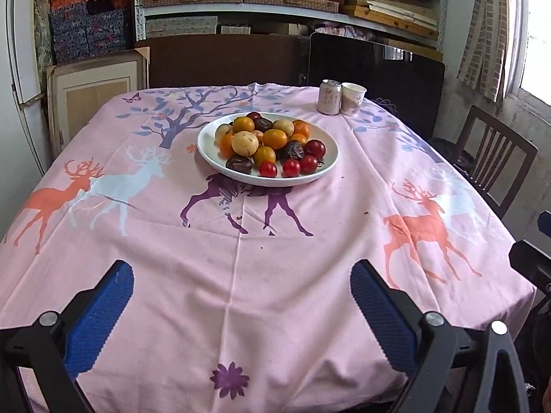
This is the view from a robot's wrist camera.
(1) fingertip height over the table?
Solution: 130 millimetres.
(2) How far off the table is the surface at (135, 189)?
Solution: 0 millimetres.
